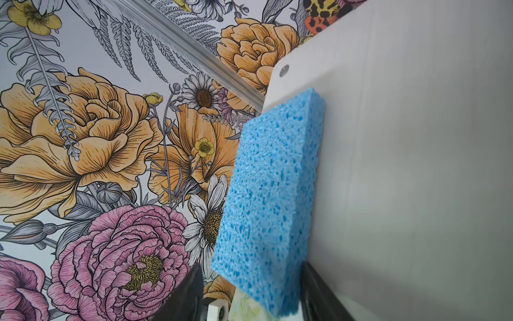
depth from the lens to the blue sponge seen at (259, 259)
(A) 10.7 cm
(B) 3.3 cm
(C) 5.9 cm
A

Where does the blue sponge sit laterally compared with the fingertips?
0.4 cm right.

